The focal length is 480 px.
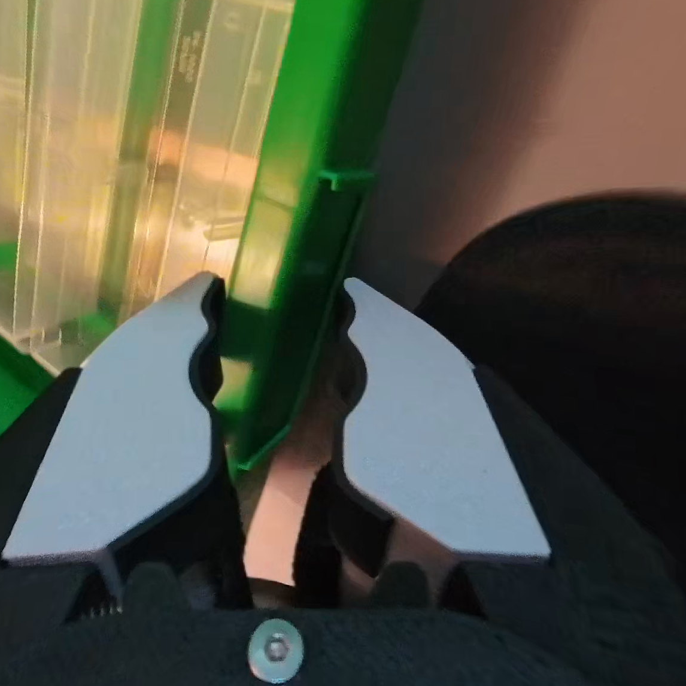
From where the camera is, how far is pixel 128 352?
0.09 m

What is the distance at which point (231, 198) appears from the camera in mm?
147

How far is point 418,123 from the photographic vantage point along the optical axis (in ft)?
0.43

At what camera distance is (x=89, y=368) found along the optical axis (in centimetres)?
8.7

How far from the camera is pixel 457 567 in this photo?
0.216 ft

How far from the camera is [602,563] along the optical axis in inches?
2.65

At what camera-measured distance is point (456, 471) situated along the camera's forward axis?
0.252 ft

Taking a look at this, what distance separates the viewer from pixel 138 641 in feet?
0.16

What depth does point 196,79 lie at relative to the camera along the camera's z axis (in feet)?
0.46
